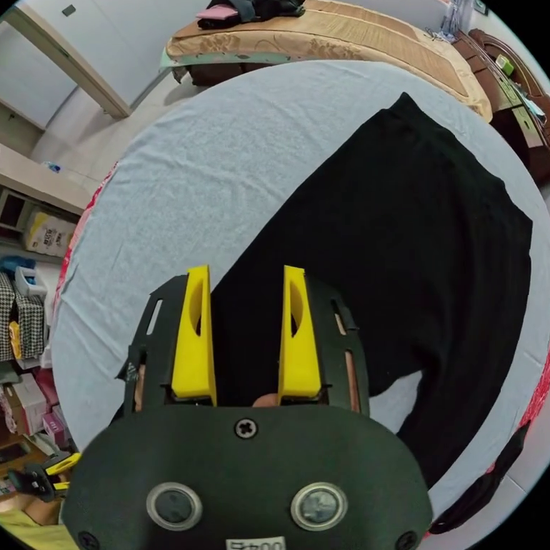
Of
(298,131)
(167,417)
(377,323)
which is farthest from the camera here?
(298,131)

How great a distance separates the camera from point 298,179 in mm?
239

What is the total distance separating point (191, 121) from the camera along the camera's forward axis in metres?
0.26

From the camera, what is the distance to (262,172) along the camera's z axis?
0.24 m

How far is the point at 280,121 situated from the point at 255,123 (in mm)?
38

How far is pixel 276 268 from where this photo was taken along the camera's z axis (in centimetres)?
22.3

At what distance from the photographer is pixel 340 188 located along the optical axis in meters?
0.23

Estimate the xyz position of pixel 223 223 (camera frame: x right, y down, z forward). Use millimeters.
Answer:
(-64, -64, 238)

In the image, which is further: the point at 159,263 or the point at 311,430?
the point at 159,263

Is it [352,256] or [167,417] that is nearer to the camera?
[167,417]

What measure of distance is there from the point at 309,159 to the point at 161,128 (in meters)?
0.27

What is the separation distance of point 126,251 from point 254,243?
0.19 metres

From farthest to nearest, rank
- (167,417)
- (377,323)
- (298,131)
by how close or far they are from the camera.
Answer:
1. (298,131)
2. (377,323)
3. (167,417)

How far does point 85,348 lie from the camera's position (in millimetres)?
227

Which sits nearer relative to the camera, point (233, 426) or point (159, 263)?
point (233, 426)

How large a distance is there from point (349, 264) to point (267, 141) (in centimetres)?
20.2

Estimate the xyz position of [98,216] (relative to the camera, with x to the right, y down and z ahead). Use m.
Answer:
(-0.302, -0.105, 0.248)

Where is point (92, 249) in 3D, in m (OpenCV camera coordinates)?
(-0.303, -0.045, 0.243)

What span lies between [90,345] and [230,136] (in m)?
0.41

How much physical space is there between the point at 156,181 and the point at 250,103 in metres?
0.20

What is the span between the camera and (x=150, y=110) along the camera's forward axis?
1212 mm

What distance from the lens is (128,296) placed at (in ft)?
0.77

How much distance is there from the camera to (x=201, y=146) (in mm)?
251
